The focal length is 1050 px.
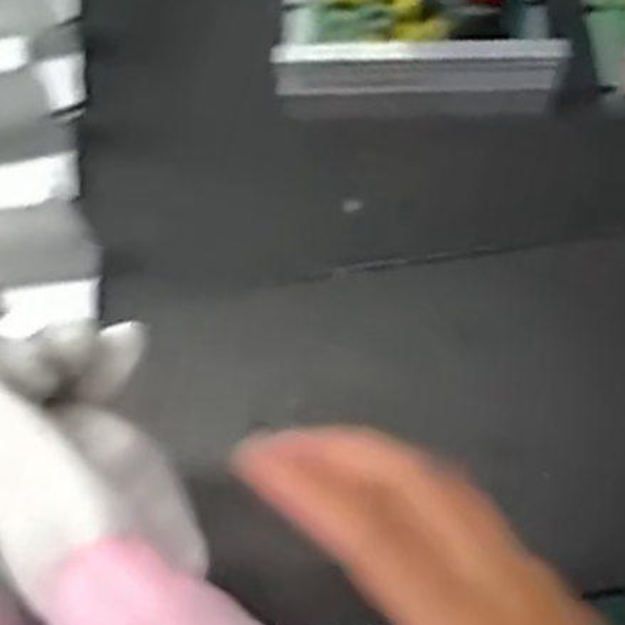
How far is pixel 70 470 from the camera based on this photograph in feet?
0.960

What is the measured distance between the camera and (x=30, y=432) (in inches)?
11.49

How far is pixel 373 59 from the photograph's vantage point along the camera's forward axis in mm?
476

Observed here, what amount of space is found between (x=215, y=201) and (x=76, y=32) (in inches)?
5.08

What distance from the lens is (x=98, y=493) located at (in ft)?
0.959

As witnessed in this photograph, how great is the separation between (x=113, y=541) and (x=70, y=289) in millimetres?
208

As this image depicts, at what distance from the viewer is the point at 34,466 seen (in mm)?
291

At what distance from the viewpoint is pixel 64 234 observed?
19.10 inches

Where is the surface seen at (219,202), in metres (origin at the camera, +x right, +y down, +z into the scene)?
(-0.053, -0.064, 0.614)

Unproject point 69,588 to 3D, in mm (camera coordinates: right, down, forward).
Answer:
(-62, 71, 285)

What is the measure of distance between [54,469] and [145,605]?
4.4 cm

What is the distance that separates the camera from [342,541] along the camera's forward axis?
283mm

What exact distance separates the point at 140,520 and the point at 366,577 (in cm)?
6.6

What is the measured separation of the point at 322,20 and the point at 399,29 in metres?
0.039

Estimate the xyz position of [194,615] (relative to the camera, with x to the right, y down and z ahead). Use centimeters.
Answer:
(-2.9, 7.5, 27.4)

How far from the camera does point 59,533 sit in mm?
290

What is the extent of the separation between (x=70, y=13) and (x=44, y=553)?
0.330m

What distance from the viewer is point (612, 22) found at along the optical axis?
19.96 inches
